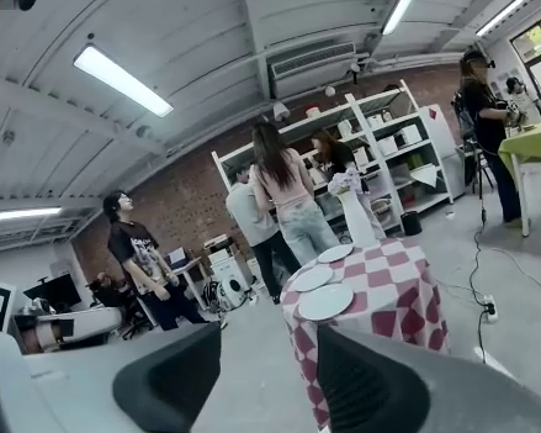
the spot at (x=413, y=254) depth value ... 0.46 m
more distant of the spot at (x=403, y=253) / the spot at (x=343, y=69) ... the spot at (x=343, y=69)
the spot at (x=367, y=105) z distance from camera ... 2.37 m
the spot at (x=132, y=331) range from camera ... 2.43 m
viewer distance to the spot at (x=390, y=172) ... 2.19 m
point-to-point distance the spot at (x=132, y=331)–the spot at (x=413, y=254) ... 3.91 m
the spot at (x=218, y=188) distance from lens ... 2.99 m
